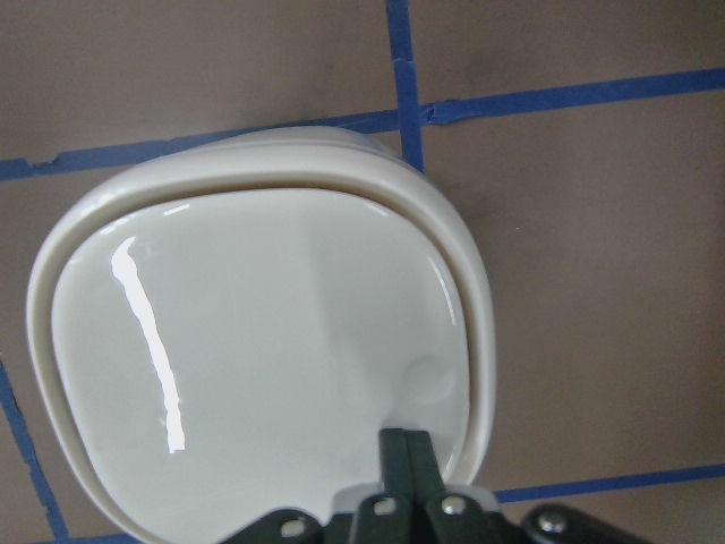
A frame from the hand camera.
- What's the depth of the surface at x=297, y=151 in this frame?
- About 0.126 m
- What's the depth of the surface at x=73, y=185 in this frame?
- About 0.256 m
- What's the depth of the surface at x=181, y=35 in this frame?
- About 0.234 m
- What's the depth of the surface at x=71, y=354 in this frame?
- About 0.137 m
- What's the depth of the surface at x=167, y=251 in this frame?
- About 0.127 m
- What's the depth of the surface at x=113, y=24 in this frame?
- About 0.232 m
